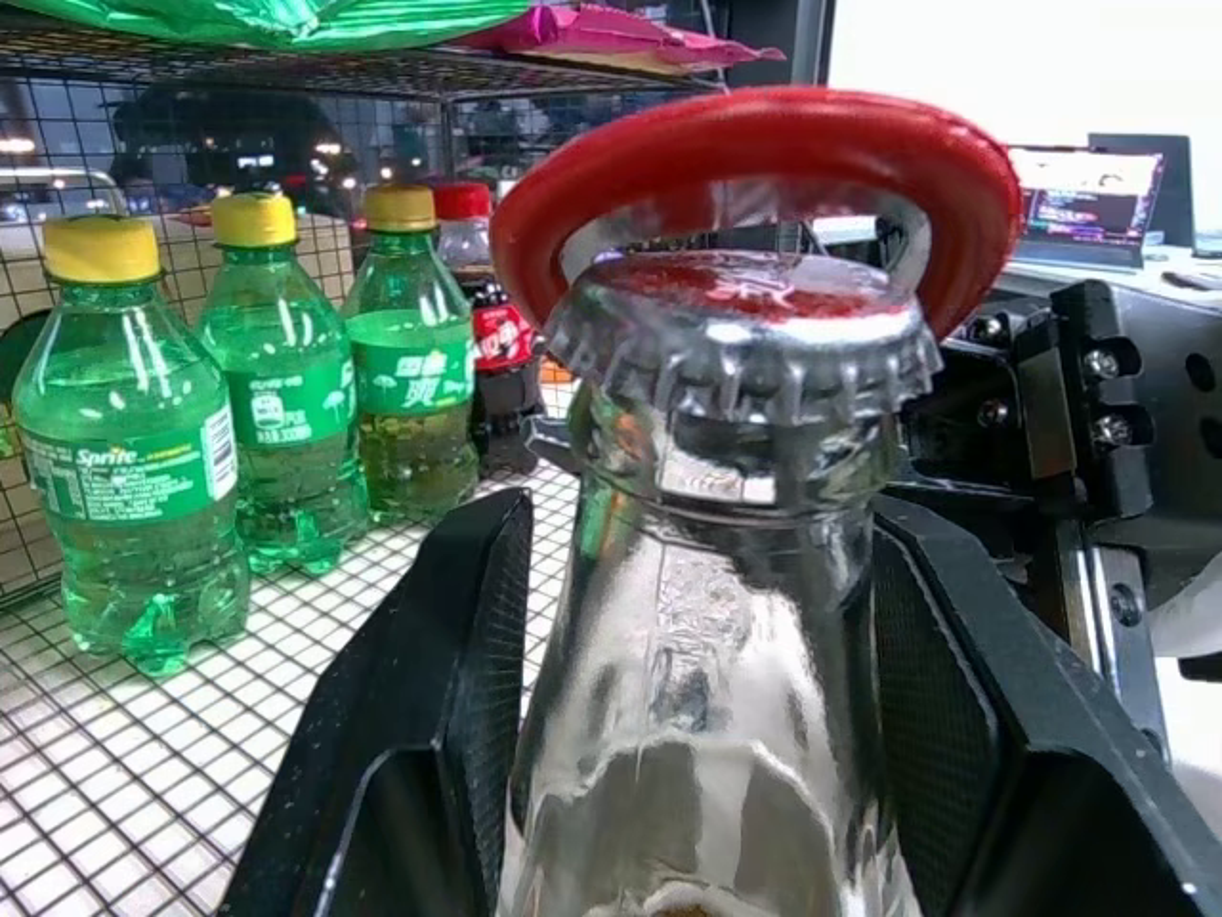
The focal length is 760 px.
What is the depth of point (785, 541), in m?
0.073
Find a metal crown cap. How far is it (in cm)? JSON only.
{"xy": [718, 335], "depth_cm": 6.4}
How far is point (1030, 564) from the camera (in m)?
0.126
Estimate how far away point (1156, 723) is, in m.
0.099
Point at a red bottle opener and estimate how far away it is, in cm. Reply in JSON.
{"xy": [749, 157], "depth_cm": 5.7}
